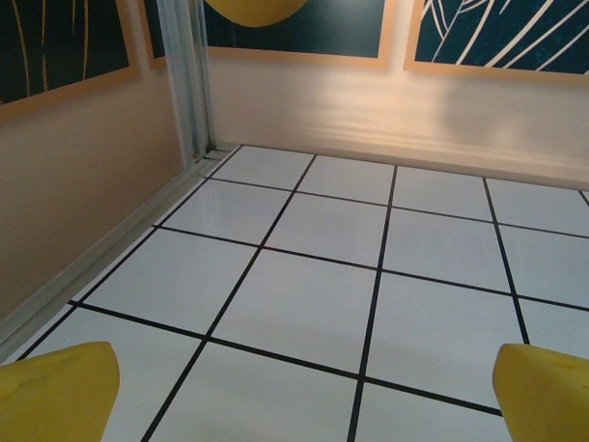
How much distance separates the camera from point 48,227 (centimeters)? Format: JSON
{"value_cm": 32.1}
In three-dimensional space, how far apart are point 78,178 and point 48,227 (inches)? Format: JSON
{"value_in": 2.2}
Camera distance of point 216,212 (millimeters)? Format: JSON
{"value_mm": 368}
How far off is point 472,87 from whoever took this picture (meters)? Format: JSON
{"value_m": 0.424}
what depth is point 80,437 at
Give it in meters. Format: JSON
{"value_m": 0.081}
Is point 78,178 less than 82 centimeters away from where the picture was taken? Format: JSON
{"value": true}
